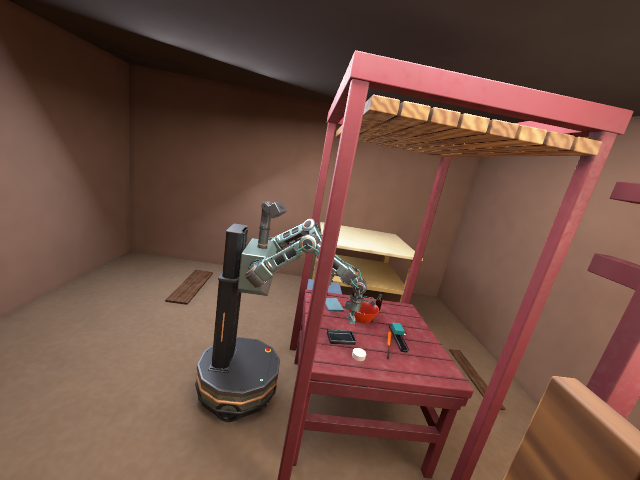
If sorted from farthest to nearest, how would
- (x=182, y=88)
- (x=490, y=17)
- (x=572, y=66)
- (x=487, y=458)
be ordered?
(x=182, y=88)
(x=487, y=458)
(x=572, y=66)
(x=490, y=17)

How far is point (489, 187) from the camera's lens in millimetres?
3616

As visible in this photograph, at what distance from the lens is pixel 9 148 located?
2229mm

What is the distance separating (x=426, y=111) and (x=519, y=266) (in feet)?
8.81

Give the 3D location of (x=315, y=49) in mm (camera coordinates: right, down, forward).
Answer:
(-30, -1284, 1934)

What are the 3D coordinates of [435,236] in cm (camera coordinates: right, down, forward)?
(168.9, -5.1, 419.4)

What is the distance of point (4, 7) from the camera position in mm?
2042

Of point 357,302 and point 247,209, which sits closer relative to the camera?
point 357,302

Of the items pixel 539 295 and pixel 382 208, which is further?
pixel 382 208

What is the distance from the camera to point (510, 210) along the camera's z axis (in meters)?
3.19

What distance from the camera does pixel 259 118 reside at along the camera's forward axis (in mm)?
3669

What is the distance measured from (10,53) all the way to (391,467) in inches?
153.79

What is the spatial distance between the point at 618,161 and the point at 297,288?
3319mm

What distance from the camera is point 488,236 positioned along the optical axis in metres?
3.49

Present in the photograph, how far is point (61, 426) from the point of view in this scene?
163.6cm

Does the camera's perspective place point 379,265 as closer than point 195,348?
No

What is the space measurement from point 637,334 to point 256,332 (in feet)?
8.37

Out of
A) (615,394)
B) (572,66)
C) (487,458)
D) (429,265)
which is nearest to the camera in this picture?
(615,394)

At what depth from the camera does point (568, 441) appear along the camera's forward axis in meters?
0.22

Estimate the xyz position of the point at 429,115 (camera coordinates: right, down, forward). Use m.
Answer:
(0.382, -0.434, 1.001)

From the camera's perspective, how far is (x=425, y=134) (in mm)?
1288

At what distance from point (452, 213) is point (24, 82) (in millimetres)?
4694

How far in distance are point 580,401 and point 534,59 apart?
193.4 cm
